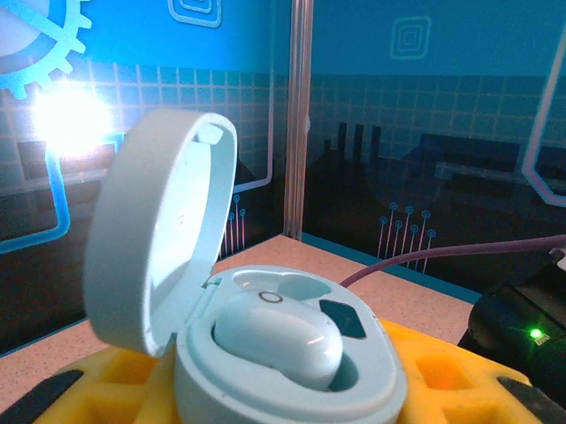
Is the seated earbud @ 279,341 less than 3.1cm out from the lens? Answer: no
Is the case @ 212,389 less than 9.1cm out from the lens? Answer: yes
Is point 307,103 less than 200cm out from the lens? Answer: yes
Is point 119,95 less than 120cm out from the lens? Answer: yes
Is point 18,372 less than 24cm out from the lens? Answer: no
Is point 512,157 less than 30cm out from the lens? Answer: no
